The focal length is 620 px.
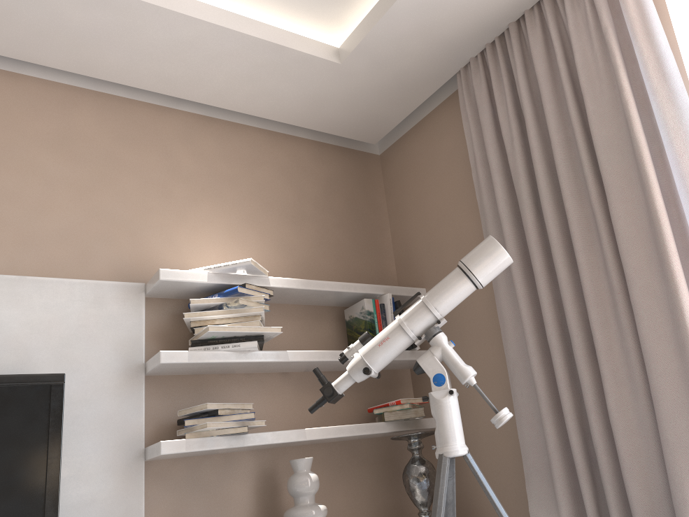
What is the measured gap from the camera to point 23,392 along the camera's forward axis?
2.17 m

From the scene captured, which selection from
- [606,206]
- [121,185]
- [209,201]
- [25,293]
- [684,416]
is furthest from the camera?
[209,201]

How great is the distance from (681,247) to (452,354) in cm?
83

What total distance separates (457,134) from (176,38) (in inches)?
53.6

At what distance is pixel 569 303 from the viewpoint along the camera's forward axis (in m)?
2.16

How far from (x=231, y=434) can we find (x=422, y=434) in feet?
2.71

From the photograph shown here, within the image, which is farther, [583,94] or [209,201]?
[209,201]

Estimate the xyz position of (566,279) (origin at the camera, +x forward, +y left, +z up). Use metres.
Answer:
(2.19, -0.82, -0.08)

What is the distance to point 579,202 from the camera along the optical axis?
87.2 inches

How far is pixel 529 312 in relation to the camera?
2.36 meters

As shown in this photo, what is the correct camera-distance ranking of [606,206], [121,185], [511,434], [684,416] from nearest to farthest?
[684,416] < [606,206] < [511,434] < [121,185]

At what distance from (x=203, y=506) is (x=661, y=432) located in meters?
1.72

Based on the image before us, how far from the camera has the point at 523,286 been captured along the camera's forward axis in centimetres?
240

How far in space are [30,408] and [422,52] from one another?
2.10 metres

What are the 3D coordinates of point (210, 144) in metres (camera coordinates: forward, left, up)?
(3.09, 0.65, 0.56)

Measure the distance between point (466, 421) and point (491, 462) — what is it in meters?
0.22

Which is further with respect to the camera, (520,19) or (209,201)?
(209,201)

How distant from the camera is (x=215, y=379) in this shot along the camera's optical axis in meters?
2.70

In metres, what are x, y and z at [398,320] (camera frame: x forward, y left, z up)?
(1.99, -0.18, -0.20)

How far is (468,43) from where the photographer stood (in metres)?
2.76

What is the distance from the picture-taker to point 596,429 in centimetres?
199

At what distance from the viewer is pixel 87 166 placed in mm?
2742
